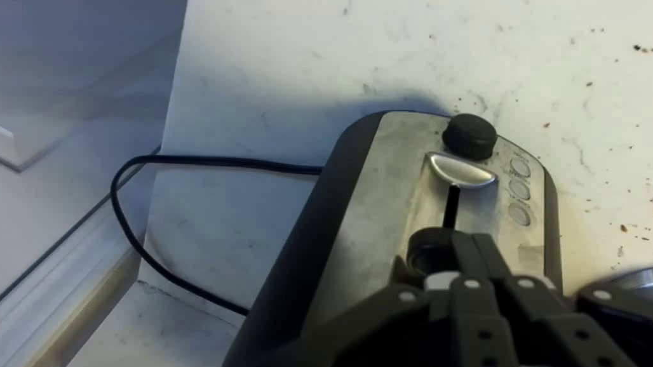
Tell me the width of the round black knob seen at (468, 136) in the real world.

Roughly 1.0 inches

What's the depth to the round black knob seen at (468, 136)?

Roughly 9.6 inches

